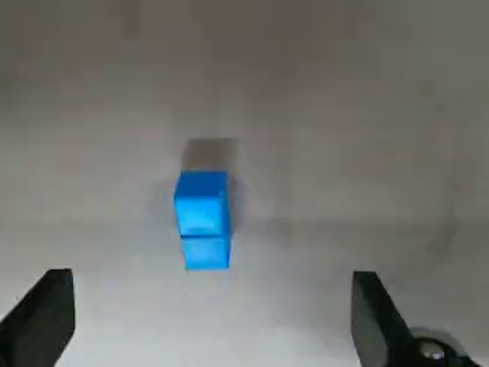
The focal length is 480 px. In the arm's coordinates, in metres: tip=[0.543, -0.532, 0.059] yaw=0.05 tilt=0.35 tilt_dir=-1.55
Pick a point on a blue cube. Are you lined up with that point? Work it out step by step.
Blue cube: pixel (204, 218)
Going straight down, the gripper lands at: (222, 213)
Gap right in the picture ≈ -0.008 m
Gap up in the picture ≈ -0.003 m
Picture right, in the arm's axes = (cos(yaw), sin(yaw)) = (cos(0.05), sin(0.05)) = (0.999, 0.050)
Picture up, in the arm's axes = (-sin(yaw), cos(yaw)) = (-0.050, 0.999)
Move = gap right × picture right + gap up × picture up = -0.008 × (0.999, 0.050) + (-0.003) × (-0.050, 0.999) = (-0.008, -0.003) m
Goal = tip + move = (0.543, -0.532) + (-0.008, -0.003) = (0.535, -0.535) m
Distance to move = √((-0.008)² + (-0.003)²) = 0.009 m
Lined up (within 0.02 m)? 0.009 < 0.02, so yes
